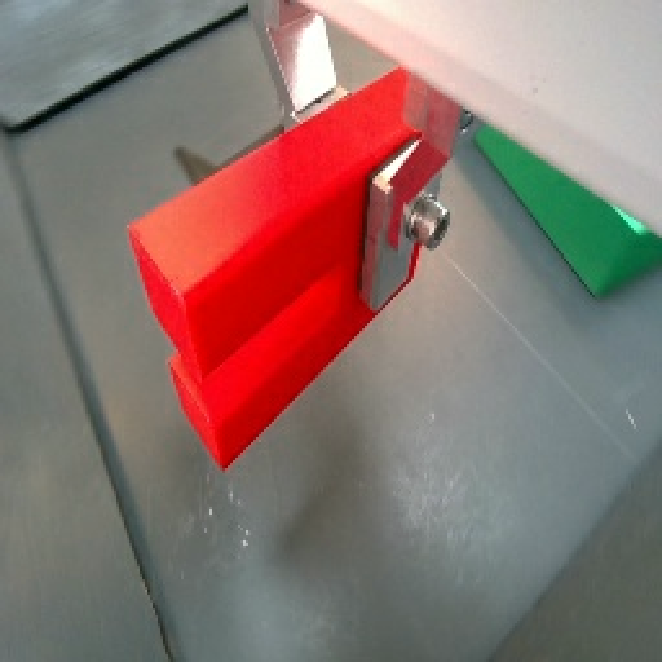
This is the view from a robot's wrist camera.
is the camera less than 8 inches away from the board at pixel column 583, row 221
(yes/no) No
What depth would a depth sensor at the camera report for the spot at column 523, row 515? Answer in inches. 8.7
which is deeper the spot at column 627, row 270 or the spot at column 427, row 606 spot at column 627, row 270
What's the depth to the spot at column 252, row 192? Answer in inches. 4.2
Report the depth value at the spot at column 484, row 192. Answer in inches. 12.7
does the spot at column 259, row 471 exceed 6 inches in distance from the camera
(yes/no) Yes
I want to know how far the spot at column 138, row 539 is from the camera. Answer in inches. 9.0
